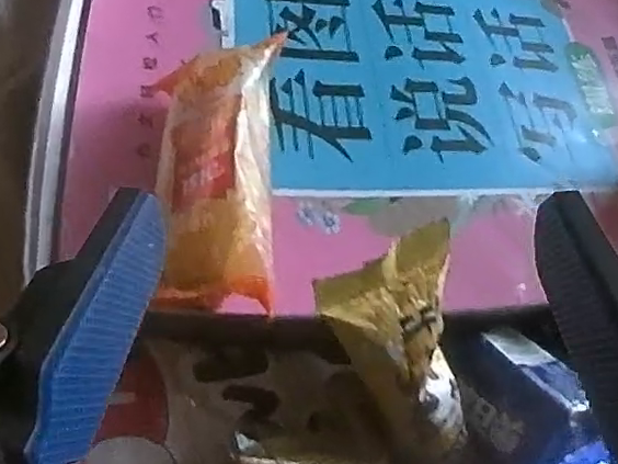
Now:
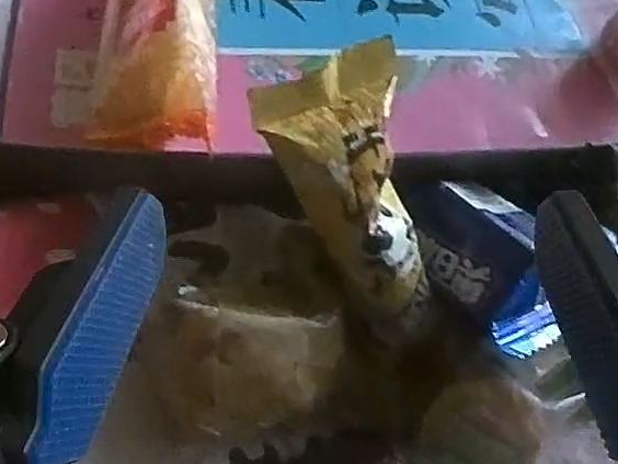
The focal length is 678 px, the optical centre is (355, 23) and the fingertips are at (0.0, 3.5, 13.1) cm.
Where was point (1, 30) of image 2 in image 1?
[54, 170]
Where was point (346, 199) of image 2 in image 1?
[400, 373]
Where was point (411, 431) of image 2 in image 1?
out of view
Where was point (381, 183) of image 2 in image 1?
[431, 354]
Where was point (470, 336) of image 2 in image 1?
out of view
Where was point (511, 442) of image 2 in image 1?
out of view
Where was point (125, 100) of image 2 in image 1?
[185, 263]
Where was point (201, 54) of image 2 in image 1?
[260, 221]
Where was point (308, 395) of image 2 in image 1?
out of view
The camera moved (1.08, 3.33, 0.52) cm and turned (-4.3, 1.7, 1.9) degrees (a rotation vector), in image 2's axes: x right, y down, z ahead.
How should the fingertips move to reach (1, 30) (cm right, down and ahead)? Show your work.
In image 1: (54, 170)
Lens distortion: too large to triangulate
Depth by eye ≈ 19.7 cm
Right of the camera ≈ -11.4 cm
Down from the camera ≈ 0.2 cm
From the fingertips = (right, down, depth) - fingertips = (-11.4, 0.2, 19.7) - (0.0, 3.5, 13.1) = (-11.4, -3.3, 6.6) cm
Between the fingers? no
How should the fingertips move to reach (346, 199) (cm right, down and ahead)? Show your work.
In image 1: (400, 373)
Lens distortion: too large to triangulate
Depth by eye ≈ 15.0 cm
Right of the camera = (x - centre x) · depth / focal length = (346 - 355) · 15.0 / 678 = -0.2 cm
Down from the camera = (y - centre y) · depth / focal length = (199 - 23) · 15.0 / 678 = 3.9 cm
From the fingertips = (right, down, depth) - fingertips = (-0.2, 3.9, 15.0) - (0.0, 3.5, 13.1) = (-0.2, 0.4, 1.9) cm
Between the fingers? no
